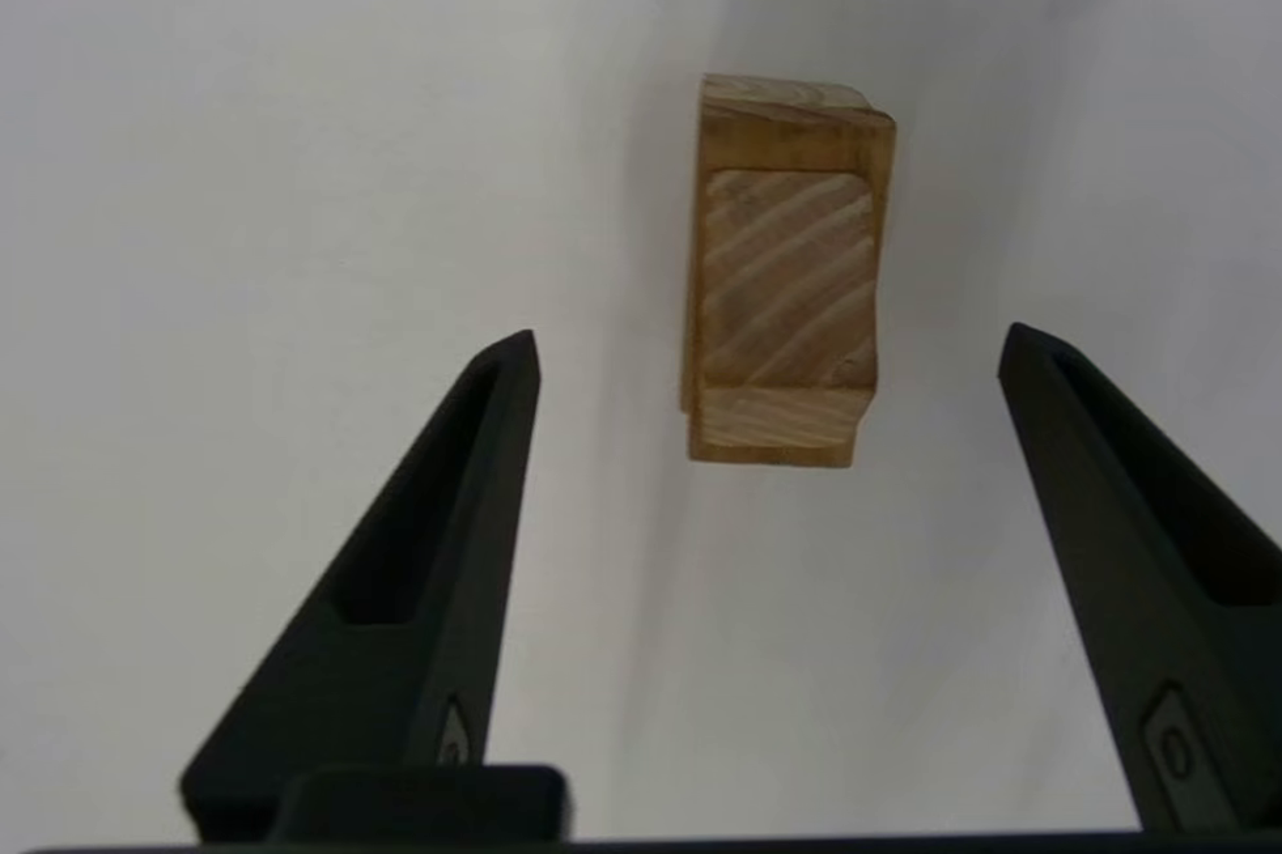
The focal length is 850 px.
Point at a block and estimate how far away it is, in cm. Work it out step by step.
Pixel: (796, 139)
Endpoints: (691, 266), (875, 278)
Size in pixels = √((875 − 691)² + (278 − 266)²) = 184 px
True size ≈ 2.9 cm
Distance = focal length × true size ÷ size in pixels = 850 × 2.9 ÷ 184 = 13.4 cm
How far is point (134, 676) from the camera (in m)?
0.250
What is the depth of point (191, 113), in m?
0.172
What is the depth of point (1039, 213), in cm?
17.3
